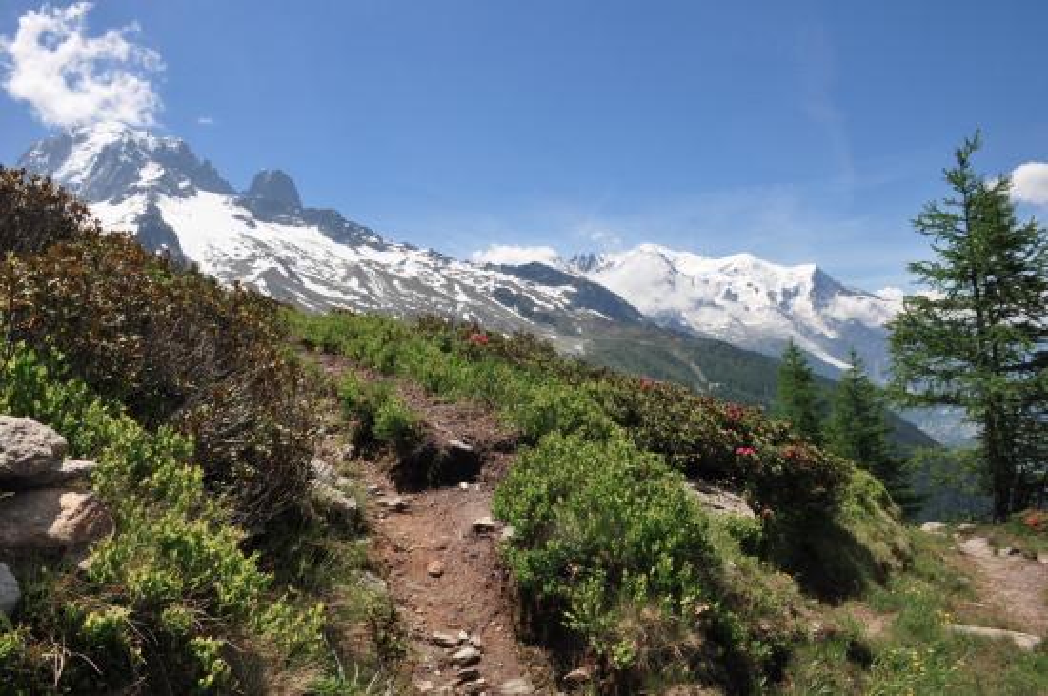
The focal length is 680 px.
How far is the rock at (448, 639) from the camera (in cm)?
651.6
